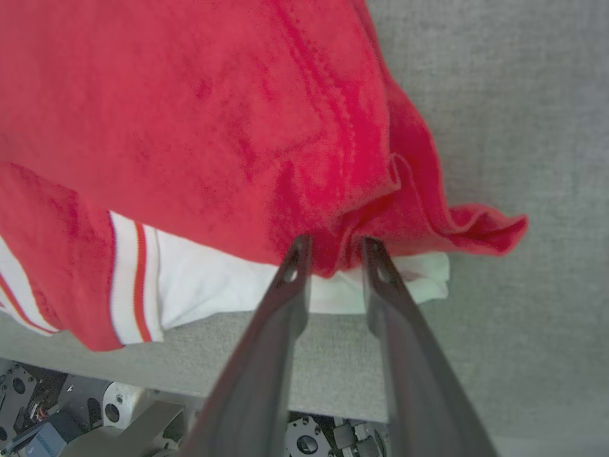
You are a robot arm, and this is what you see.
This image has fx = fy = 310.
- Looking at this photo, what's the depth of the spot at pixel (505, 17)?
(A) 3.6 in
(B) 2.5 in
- (A) 3.6 in
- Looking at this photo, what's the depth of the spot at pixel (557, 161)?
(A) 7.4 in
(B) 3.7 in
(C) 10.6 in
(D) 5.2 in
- (B) 3.7 in
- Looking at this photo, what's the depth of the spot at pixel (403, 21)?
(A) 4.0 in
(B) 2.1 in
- (A) 4.0 in
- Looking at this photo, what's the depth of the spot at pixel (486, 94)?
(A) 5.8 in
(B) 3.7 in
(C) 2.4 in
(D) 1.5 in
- (B) 3.7 in
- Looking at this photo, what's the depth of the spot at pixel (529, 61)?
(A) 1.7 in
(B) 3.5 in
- (B) 3.5 in
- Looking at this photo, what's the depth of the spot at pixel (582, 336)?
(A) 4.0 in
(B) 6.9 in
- (A) 4.0 in
